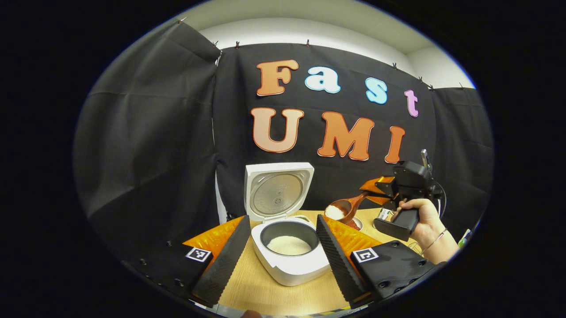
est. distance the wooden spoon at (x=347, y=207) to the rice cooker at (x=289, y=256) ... 24.0cm
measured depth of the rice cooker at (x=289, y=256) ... 33.3cm
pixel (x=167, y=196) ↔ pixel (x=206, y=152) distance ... 43.7cm
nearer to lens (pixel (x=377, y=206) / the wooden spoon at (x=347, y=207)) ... the wooden spoon at (x=347, y=207)
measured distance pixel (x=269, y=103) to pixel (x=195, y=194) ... 80.5cm
